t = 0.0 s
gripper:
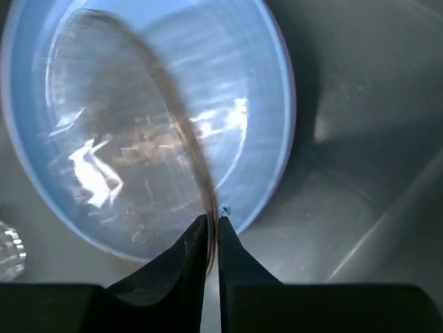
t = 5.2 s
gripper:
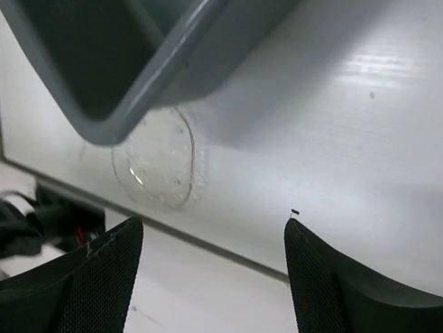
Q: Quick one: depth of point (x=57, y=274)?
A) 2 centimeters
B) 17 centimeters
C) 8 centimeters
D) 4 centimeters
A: C)
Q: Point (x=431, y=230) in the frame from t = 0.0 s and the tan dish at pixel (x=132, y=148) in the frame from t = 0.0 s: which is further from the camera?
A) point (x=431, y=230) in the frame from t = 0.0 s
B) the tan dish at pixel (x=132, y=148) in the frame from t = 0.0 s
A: B)
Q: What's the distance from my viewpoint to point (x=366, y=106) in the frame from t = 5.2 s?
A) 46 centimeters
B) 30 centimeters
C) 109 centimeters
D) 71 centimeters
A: B)
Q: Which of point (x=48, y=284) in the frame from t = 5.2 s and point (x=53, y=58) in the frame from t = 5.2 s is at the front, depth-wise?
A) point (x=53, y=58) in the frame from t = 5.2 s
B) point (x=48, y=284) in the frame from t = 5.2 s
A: B)
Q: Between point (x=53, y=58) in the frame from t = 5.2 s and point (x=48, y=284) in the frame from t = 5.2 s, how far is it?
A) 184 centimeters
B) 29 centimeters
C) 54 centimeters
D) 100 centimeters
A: B)
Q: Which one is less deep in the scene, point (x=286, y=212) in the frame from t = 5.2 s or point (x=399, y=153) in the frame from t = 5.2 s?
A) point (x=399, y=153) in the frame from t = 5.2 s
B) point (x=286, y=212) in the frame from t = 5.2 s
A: A)
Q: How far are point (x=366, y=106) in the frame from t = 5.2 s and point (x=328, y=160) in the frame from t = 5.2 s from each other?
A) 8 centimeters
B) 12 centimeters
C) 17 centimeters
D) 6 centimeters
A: D)
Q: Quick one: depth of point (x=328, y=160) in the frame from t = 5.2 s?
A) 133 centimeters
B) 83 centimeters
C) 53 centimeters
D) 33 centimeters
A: D)
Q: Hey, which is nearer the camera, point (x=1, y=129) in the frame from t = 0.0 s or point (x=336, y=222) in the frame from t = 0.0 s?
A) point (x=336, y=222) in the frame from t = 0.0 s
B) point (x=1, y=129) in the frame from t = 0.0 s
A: A)
